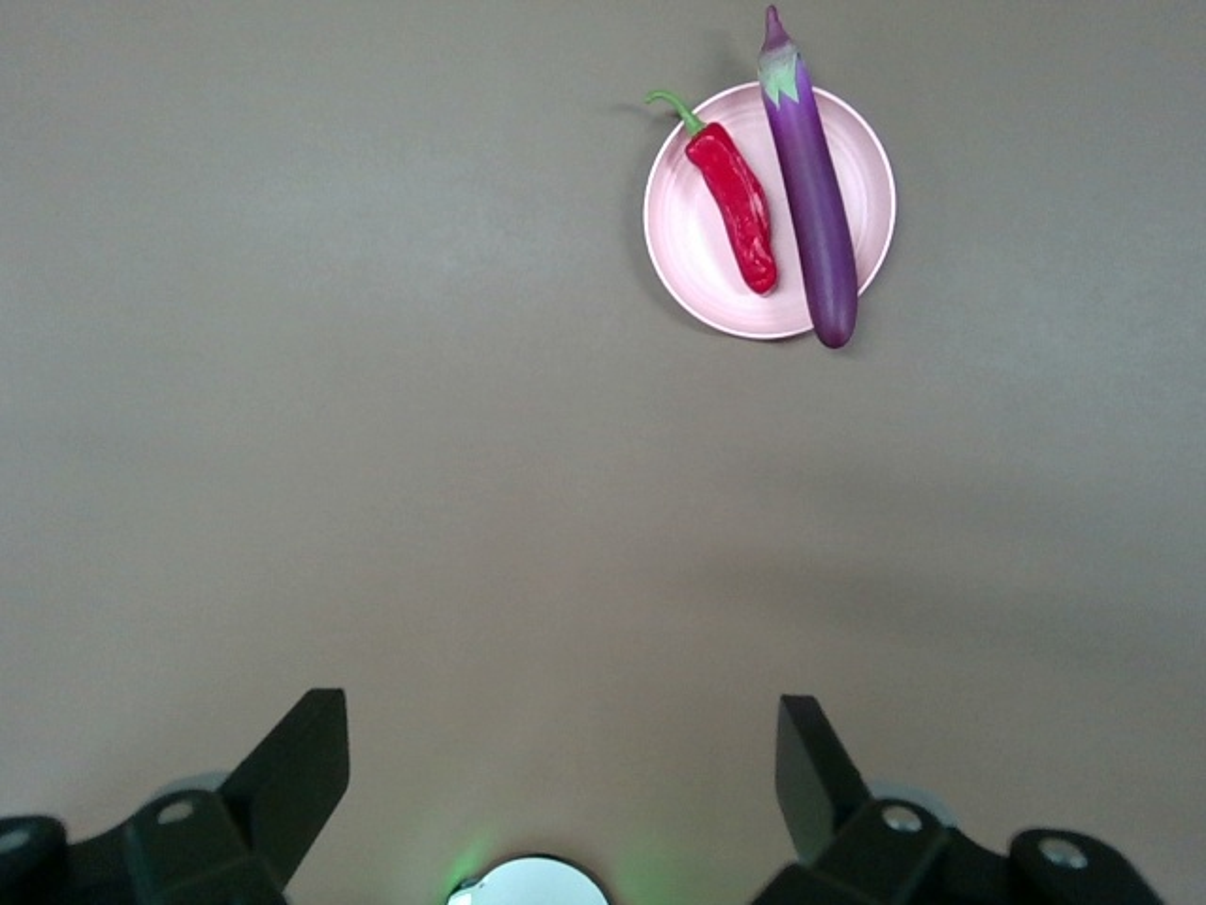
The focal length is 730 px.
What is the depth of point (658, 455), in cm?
64.4
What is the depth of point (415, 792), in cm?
71.5
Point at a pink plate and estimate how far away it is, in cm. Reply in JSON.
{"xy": [684, 227], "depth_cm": 60.3}
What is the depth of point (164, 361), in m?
0.66
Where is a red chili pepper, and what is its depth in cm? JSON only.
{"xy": [735, 187], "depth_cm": 56.7}
